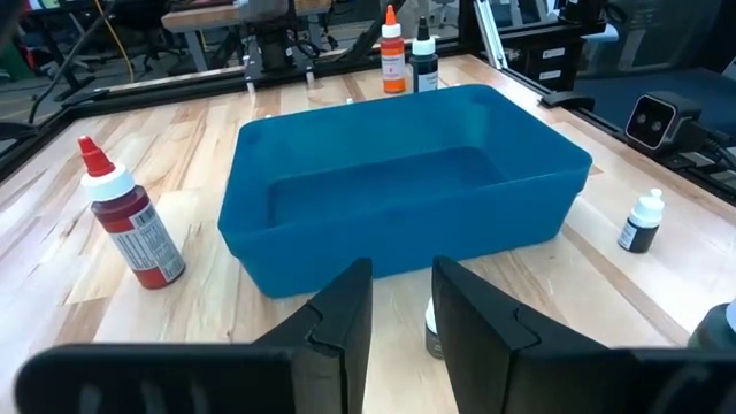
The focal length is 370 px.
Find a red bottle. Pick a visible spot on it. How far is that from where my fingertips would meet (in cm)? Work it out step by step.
Where the fingertips would meet: pixel (405, 275), depth ≈ 11.0 cm
Red bottle: pixel (123, 208), depth ≈ 25.0 cm
Forward = object depth - fingertip depth = 25.0 - 11.0 = 14.0 cm
Right of the fingertips ≈ -17.7 cm
Down from the fingertips ≈ -2.0 cm
Straight-line distance = √(forward² + right² + down²) = √(14.0² + (-17.7)² + (-2.0)²) = 22.7 cm
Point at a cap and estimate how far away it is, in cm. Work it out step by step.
Location: (108, 183)
Edge pixels: (84, 185), (109, 160)
Size in the image = √((109 - 84)² + (185 - 160)²) = 35 px
True size ≈ 2.2 cm
Depth = focal length · true size / size in the image = 370 · 2.2 / 35 = 23.3 cm
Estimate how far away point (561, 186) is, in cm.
24.9
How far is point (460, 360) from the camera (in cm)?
8.1
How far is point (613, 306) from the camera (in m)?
0.236
